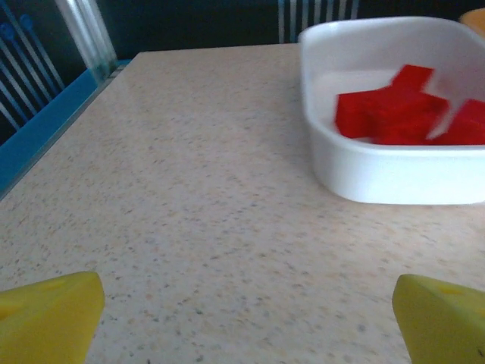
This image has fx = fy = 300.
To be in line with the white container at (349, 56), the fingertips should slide 124 millimetres to the right.
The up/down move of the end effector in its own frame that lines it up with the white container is 46 millimetres up.
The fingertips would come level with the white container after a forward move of 324 millimetres.
